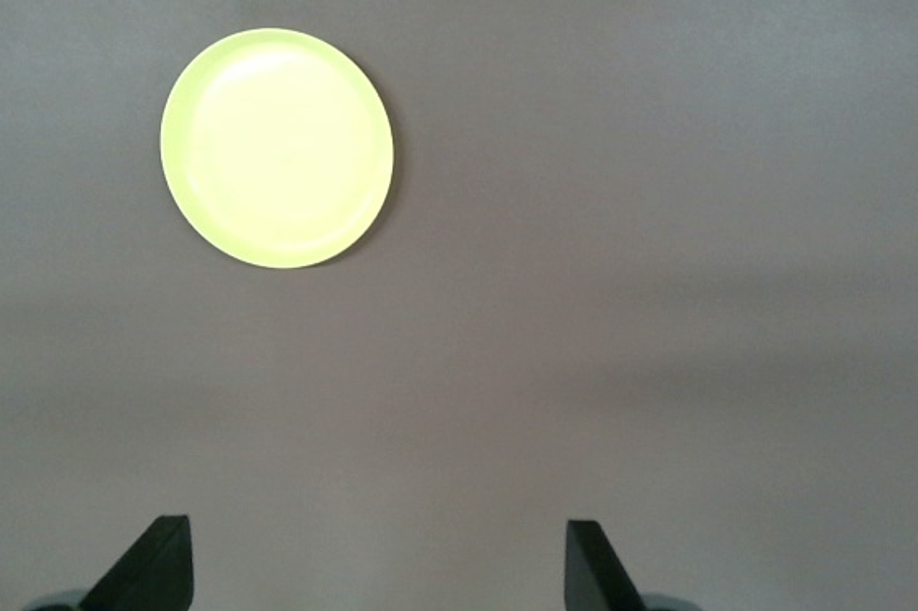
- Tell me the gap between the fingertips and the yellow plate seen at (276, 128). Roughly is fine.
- approx. 42 cm
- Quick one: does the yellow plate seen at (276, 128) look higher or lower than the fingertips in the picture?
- higher
